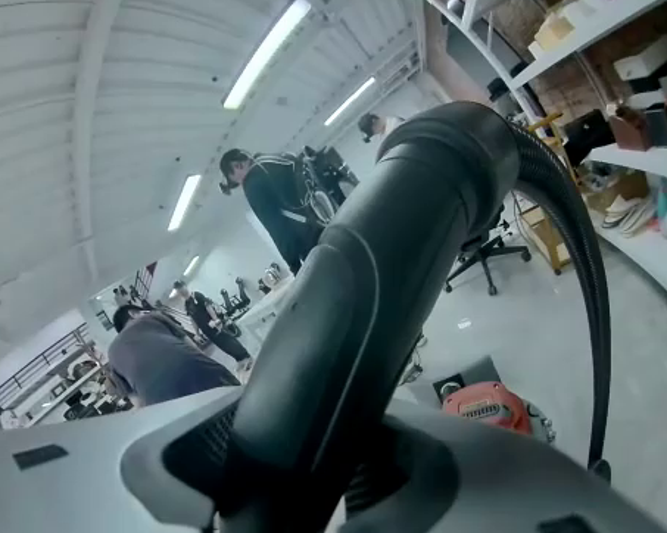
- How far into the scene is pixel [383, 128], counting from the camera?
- 198cm
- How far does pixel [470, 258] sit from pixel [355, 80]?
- 377cm
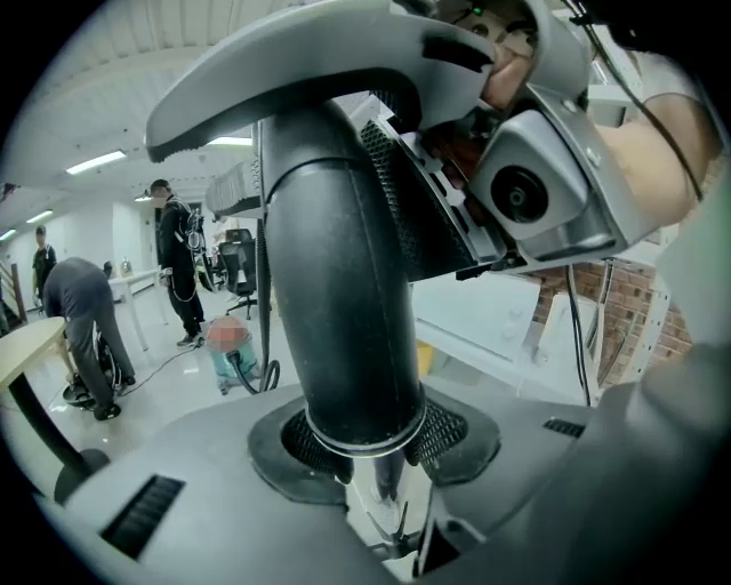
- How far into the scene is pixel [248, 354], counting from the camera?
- 100cm
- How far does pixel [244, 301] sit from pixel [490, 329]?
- 283cm
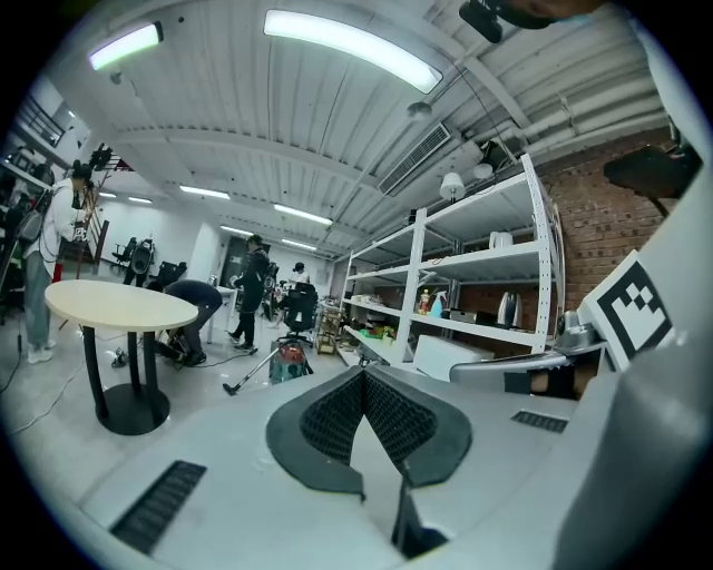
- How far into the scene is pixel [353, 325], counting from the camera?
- 243cm
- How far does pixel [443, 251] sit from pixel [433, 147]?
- 113cm
